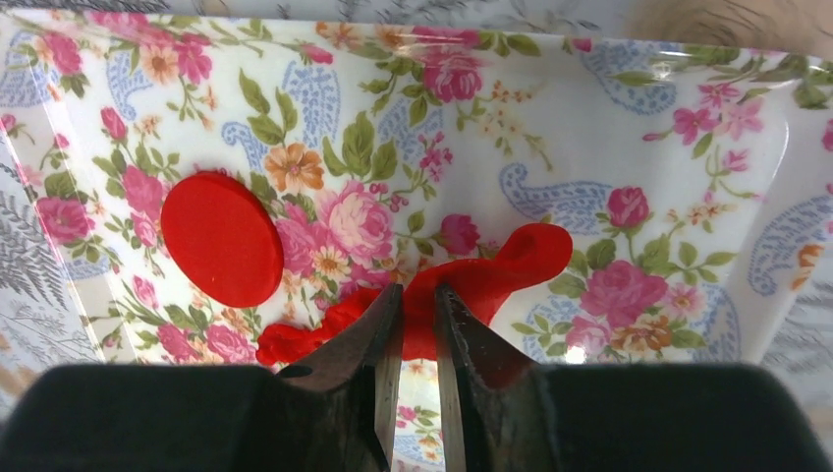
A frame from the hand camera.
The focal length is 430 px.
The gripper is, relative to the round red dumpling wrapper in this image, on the right.
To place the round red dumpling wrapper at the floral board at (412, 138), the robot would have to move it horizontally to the right in the image.
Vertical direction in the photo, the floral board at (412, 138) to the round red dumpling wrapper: down.
